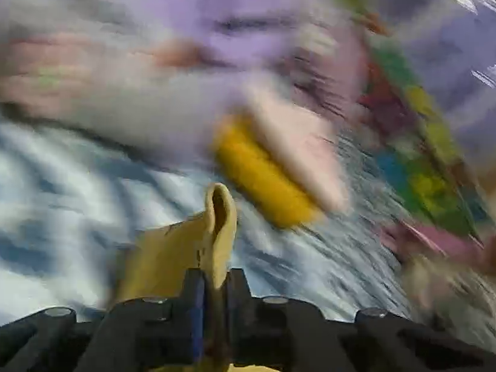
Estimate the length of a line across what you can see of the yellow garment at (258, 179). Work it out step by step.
Physical size ≈ 3.9 cm
Endpoints: (243, 192), (277, 165)
Size in the image = sqrt((277 - 243)^2 + (192 - 165)^2) = 43 px
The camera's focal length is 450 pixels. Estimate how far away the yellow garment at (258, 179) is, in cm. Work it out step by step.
Distance = focal length * physical size / size in the image = 450 * 3.9 / 43 = 40.8 cm
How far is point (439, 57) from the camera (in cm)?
157.7
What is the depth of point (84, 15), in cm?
18.3
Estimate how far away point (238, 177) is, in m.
0.406
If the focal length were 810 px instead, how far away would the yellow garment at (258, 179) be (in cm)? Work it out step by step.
Distance = focal length * physical size / size in the image = 810 * 3.9 / 43 = 73.5 cm
